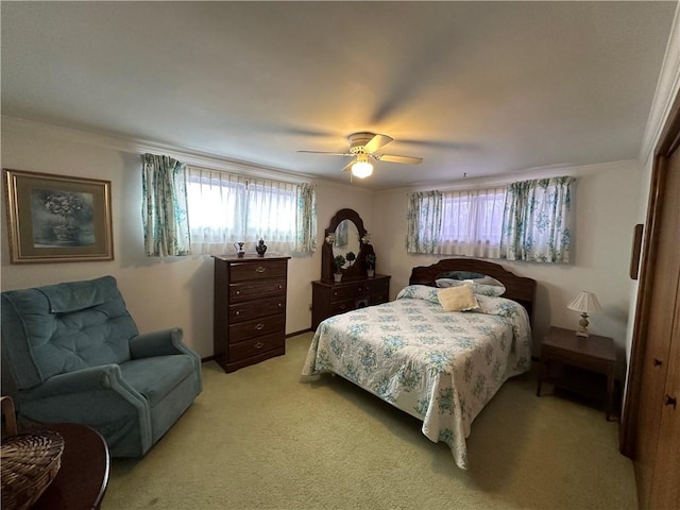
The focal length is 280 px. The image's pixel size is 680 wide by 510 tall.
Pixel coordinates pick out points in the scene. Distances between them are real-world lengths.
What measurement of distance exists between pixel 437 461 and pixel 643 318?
1683mm

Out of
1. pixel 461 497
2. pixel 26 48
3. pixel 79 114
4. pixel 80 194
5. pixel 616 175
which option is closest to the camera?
pixel 26 48

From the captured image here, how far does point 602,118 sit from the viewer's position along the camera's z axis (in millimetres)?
1899

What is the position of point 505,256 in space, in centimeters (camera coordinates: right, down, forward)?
(214, 2, 364)

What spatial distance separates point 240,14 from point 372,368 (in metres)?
2.37

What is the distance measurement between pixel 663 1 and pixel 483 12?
0.57 m

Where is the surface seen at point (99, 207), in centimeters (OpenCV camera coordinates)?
(-220, -43, 257)

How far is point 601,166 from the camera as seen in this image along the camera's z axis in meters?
3.02

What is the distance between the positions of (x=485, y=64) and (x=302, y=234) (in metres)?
3.02

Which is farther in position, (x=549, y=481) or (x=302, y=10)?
(x=549, y=481)

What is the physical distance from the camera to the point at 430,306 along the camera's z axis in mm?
3410

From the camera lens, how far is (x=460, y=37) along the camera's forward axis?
1171 mm

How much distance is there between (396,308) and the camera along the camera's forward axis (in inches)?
129

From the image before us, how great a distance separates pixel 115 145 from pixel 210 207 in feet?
3.26

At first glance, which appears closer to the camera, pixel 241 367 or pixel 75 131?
pixel 75 131

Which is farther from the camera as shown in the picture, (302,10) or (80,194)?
(80,194)

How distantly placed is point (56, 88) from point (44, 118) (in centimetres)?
75

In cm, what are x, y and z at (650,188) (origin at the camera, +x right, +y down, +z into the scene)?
(211, -45, 191)

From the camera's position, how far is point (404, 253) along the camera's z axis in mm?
4793

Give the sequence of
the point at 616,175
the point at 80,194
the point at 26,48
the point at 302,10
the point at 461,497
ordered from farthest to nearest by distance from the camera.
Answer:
the point at 616,175 → the point at 80,194 → the point at 461,497 → the point at 26,48 → the point at 302,10

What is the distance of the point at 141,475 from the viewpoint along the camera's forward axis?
1751 millimetres

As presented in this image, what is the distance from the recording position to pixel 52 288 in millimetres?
2102

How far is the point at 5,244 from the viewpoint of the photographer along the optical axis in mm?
2184
